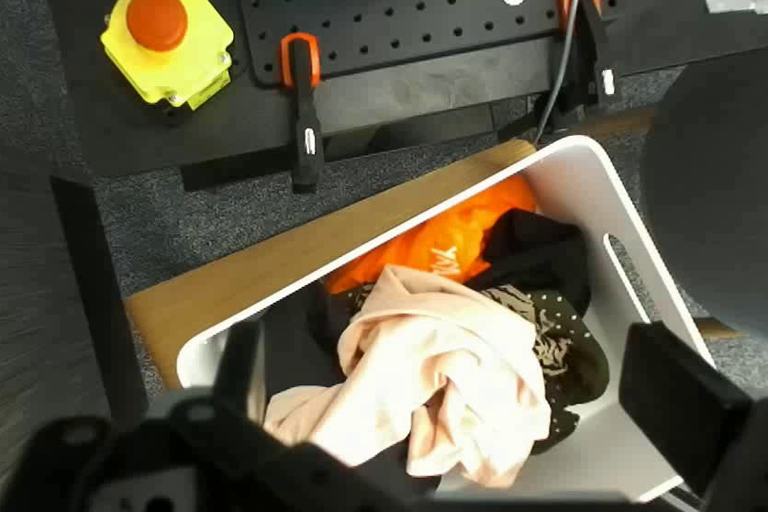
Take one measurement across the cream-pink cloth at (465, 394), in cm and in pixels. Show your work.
Real span ~ 18.2 cm
Edge pixels: (337, 350), (549, 424)
Span in the image = sqrt((549 - 337)**2 + (424 - 350)**2) = 225 px
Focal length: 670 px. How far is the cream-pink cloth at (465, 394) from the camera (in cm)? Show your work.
Distance from the camera = focal length * real span / span in the image = 670 * 18.2 / 225 = 54.2 cm
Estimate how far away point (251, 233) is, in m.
1.309
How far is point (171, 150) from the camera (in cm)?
52.8
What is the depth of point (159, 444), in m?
0.112
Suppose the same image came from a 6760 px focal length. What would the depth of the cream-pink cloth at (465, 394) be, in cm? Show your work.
Distance from the camera = focal length * real span / span in the image = 6760 * 18.2 / 225 = 546.8 cm
